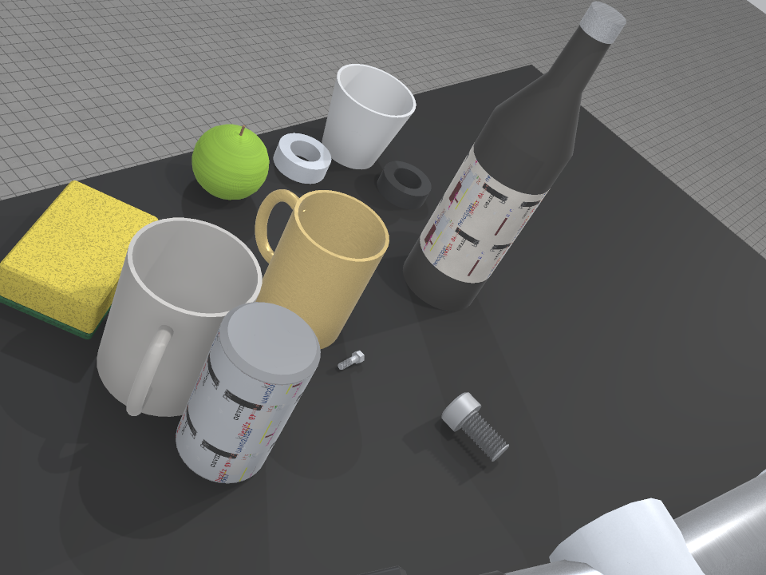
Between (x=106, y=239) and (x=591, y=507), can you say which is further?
(x=591, y=507)

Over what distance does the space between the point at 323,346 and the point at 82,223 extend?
0.699 ft

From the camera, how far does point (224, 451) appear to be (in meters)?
0.579

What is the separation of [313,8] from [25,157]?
3.923ft

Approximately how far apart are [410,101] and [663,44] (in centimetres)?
310.5

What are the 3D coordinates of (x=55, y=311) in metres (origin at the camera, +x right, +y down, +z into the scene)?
(-0.234, 0.017, 0.632)

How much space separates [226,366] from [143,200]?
0.288 metres

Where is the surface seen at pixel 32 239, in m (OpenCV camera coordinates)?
(-0.254, -0.035, 0.640)

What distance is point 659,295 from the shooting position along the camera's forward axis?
0.999m

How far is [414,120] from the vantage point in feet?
3.437

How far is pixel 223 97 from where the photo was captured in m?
2.161

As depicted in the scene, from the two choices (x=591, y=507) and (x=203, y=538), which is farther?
(x=591, y=507)

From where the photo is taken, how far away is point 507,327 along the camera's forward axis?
0.851m

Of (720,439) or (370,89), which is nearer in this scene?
(720,439)

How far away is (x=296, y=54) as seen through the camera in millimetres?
2439

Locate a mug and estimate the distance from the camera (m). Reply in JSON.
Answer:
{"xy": [142, 319], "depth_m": 0.566}

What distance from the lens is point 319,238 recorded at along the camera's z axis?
0.739 meters

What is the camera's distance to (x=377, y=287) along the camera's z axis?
2.671ft
